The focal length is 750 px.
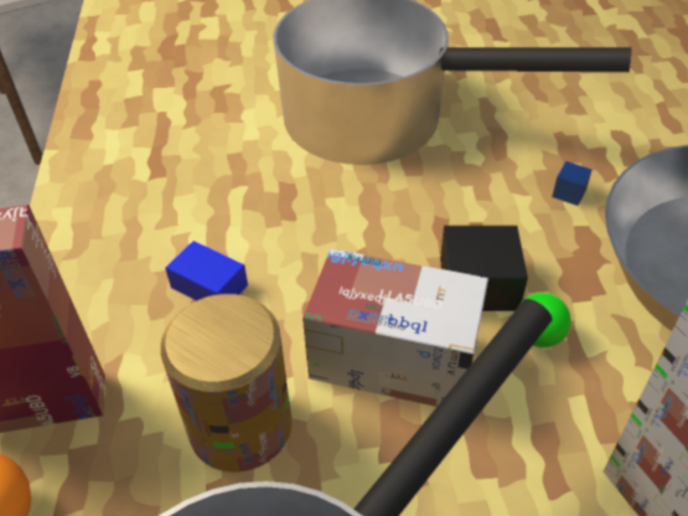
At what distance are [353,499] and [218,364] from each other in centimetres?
14.0

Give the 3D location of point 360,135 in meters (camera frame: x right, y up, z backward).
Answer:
(0.015, 0.116, -0.715)

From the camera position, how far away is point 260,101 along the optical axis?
0.817 meters

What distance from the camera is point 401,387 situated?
1.800 ft

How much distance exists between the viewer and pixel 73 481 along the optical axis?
0.522 metres

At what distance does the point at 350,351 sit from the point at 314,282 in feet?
0.396

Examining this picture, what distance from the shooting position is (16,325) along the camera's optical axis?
18.50 inches

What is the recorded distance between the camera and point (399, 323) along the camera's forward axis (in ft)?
1.686

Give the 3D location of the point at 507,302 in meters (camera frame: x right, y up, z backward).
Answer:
(0.132, -0.036, -0.605)

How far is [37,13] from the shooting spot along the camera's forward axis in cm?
260.1

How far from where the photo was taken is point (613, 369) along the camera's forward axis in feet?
1.885

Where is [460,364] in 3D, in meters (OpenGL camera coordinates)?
(0.079, -0.072, -0.508)

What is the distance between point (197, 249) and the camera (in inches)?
24.85

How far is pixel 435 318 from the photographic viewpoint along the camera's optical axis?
20.32 inches
